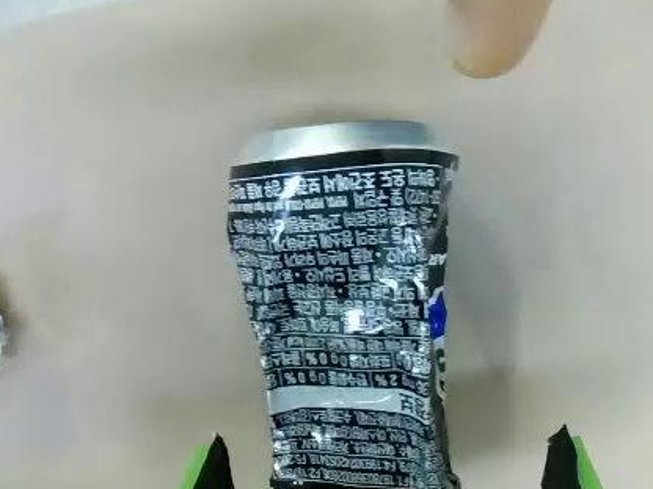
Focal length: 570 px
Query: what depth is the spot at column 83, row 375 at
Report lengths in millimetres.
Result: 166mm
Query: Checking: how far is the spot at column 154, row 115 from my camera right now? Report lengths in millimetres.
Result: 154mm
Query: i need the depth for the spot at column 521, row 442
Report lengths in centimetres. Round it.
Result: 16cm
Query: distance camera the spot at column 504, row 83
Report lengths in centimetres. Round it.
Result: 15cm
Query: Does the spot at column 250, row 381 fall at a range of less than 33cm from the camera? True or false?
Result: true
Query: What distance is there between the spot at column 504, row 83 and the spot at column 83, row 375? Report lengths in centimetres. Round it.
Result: 15cm
